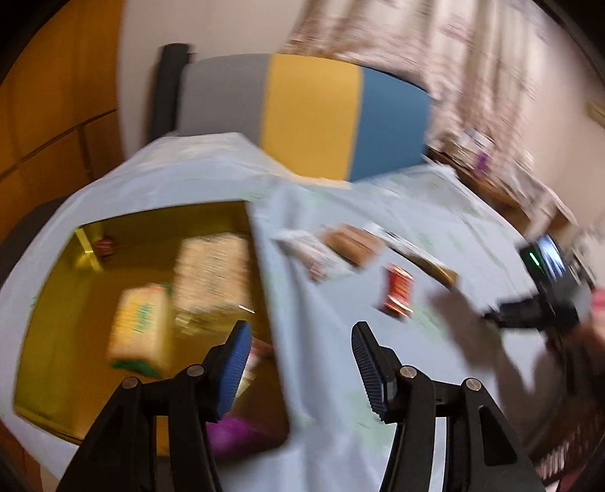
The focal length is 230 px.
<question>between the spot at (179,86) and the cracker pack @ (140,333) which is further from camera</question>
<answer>The spot at (179,86) lies farther out.</answer>
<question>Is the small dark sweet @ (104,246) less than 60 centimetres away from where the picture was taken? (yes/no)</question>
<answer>yes</answer>
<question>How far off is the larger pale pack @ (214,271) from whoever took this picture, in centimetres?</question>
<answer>22.7 centimetres from the camera.</answer>
